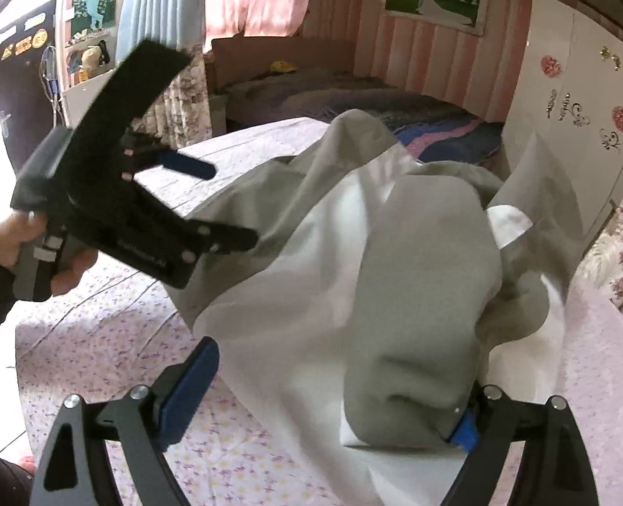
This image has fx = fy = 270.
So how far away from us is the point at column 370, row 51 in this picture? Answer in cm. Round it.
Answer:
~274 cm
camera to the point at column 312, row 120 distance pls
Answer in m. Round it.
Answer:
~0.62 m
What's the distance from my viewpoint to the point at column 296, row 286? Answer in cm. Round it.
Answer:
~19 cm
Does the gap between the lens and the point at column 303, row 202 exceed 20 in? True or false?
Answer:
false
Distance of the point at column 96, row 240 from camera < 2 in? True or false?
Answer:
false
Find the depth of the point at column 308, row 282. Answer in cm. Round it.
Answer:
~19 cm
